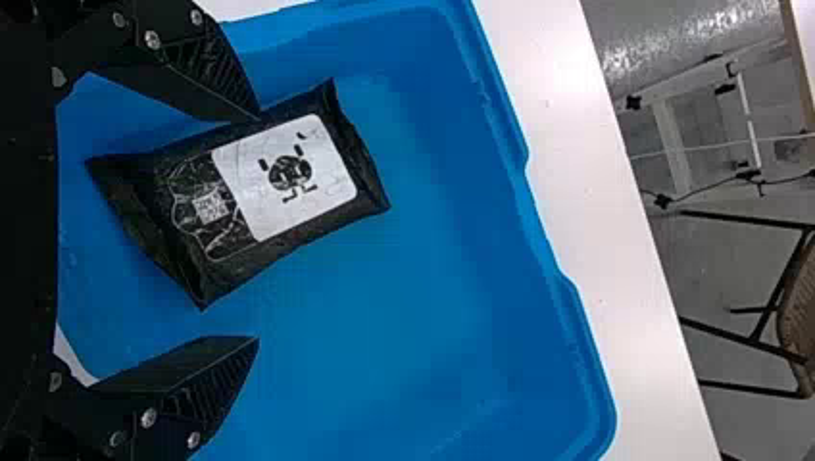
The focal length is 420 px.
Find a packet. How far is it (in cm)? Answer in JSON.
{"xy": [239, 193], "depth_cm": 22.7}
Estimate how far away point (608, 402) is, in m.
0.280
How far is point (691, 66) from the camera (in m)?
1.728
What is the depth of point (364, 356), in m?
0.280
